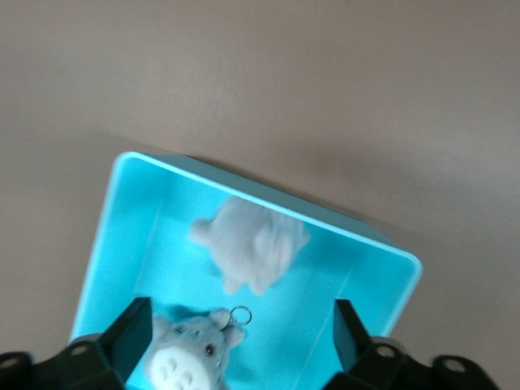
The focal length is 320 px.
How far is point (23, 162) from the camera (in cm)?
34.0
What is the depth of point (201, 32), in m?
0.304
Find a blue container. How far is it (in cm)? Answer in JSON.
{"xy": [145, 256], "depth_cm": 35.4}
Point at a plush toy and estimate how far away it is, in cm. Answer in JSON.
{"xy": [253, 241], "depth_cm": 27.0}
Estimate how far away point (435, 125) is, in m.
0.311
